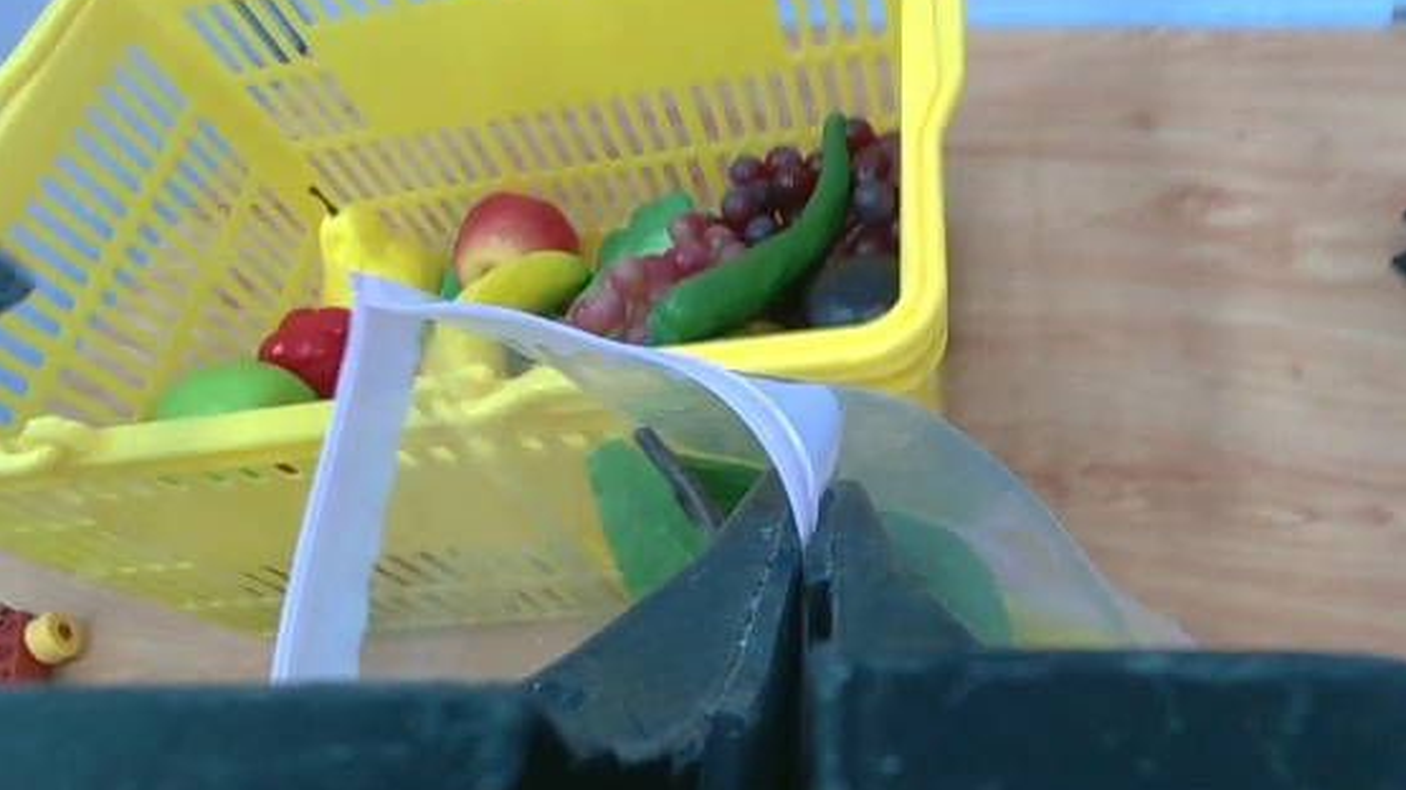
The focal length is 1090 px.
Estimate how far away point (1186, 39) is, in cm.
69.1
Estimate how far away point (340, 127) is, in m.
0.619
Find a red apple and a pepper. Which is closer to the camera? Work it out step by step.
Red apple: at (513, 229), depth ≈ 61.2 cm
Pepper: at (713, 305), depth ≈ 46.5 cm
Depths: 46.5 < 61.2
Closer to the camera: pepper
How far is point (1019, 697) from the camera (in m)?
0.033
